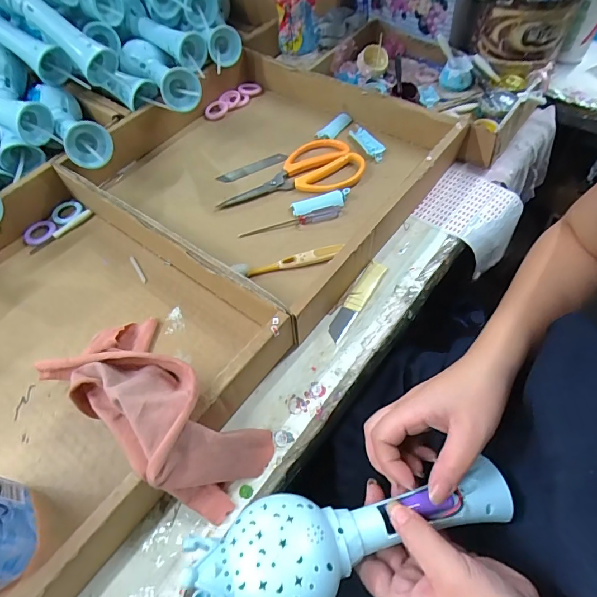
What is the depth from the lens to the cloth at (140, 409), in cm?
32.8
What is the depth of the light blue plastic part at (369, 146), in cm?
54.4
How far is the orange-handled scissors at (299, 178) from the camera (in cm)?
52.1
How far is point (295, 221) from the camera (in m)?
0.47
